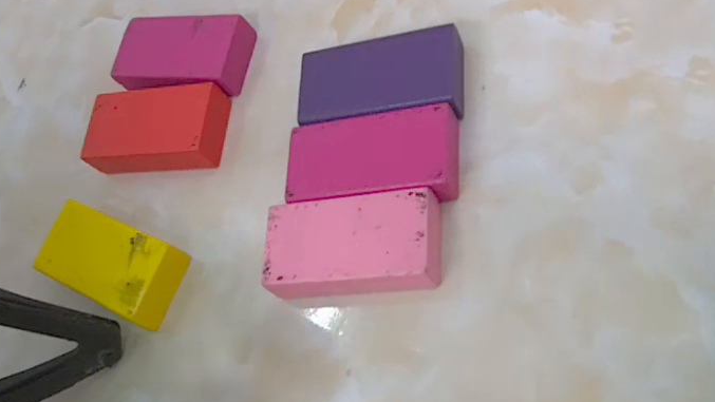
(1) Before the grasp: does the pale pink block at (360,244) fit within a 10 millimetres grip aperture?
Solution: no
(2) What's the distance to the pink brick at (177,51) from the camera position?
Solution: The camera is 30.0 centimetres from the pink brick at (177,51).
